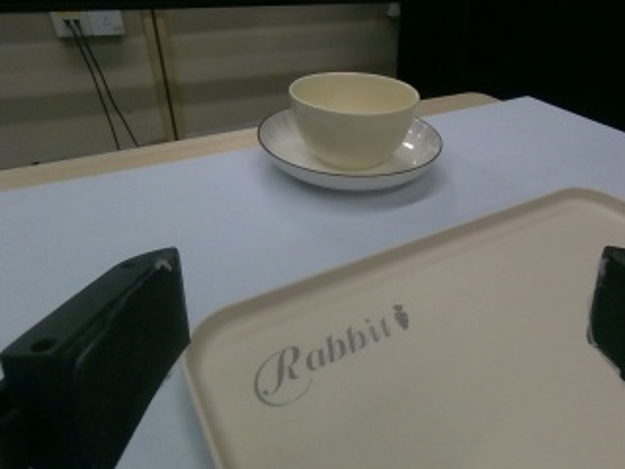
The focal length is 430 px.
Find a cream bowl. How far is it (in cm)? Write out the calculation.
Position in the image: (350, 127)
Opposite edges: (295, 121), (411, 121)
Apparent size = 411 - 295 = 116 px
True size ≈ 10.1 cm
Distance = focal length × true size / apparent size = 430 × 10.1 / 116 = 37.4 cm
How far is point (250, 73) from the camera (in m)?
1.53
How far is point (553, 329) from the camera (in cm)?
26.0
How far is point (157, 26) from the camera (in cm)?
130.6
